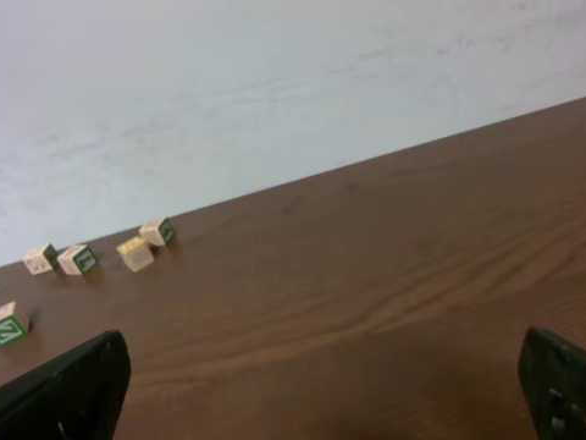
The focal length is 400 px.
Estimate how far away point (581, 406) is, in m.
0.07
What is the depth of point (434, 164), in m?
0.57
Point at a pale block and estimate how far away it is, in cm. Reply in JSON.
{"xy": [77, 258], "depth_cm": 52.4}
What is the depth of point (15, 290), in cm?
53.4
